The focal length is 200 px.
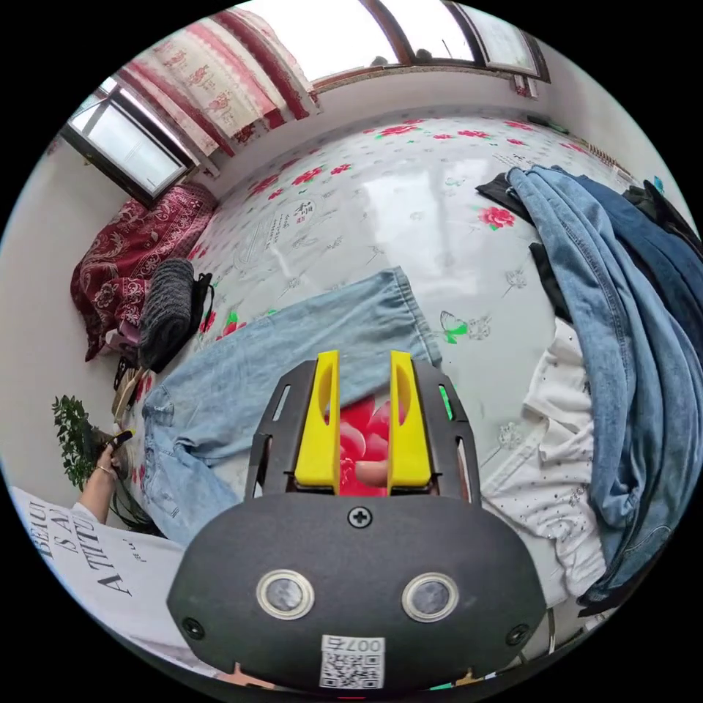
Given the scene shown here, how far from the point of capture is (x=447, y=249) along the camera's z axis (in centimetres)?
31.8

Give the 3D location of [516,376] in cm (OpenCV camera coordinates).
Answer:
(21.2, 2.4, 21.6)

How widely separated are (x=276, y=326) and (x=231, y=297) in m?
0.260

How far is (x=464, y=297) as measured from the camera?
0.279m

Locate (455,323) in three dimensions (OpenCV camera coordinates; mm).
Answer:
(147, -50, 272)

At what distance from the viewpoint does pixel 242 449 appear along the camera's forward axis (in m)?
0.331

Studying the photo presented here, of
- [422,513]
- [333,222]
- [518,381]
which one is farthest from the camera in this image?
[333,222]

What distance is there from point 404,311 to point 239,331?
36.9 cm

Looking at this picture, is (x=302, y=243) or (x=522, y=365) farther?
(x=302, y=243)

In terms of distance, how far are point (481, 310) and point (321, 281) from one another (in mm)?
301

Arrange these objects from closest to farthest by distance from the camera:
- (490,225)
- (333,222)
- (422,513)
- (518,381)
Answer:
(422,513), (518,381), (490,225), (333,222)

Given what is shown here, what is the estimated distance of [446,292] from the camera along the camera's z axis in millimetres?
293

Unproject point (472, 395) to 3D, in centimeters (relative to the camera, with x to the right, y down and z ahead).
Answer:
(15.1, 4.7, 23.2)

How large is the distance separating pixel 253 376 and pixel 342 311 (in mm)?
218

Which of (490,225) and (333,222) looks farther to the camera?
(333,222)

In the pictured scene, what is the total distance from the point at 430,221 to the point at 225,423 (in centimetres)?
58.9

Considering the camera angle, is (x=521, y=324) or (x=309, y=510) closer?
(x=309, y=510)

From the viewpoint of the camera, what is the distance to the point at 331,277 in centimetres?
39.3

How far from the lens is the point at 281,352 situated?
371 millimetres

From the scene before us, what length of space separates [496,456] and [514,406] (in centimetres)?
6.6

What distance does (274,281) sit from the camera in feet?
1.517

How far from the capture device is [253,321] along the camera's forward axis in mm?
434

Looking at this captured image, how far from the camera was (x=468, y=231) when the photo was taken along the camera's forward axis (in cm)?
31.4
